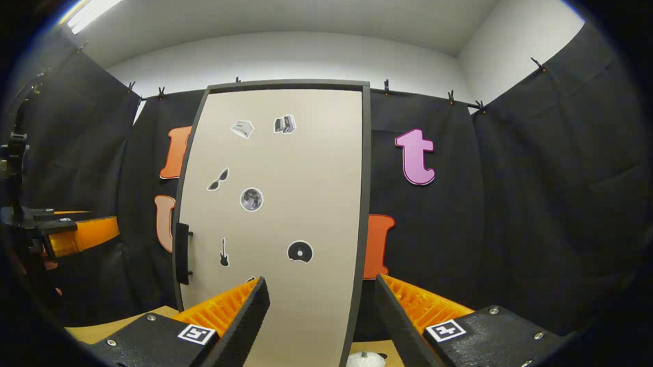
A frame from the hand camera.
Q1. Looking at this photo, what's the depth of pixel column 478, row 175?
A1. About 83.9 centimetres.

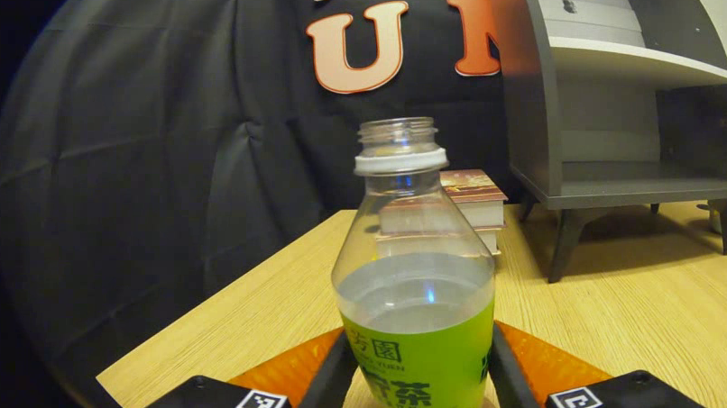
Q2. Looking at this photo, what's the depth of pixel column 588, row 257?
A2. About 32.4 centimetres.

